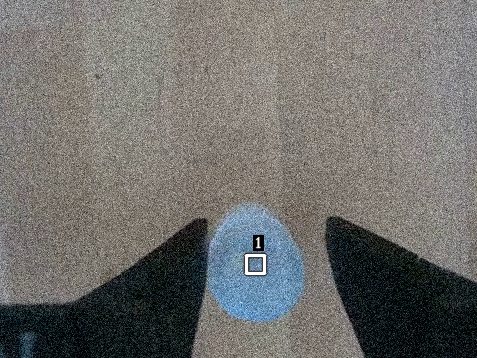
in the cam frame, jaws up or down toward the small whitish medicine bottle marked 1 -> down
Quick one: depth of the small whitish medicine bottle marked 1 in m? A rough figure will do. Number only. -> 0.12
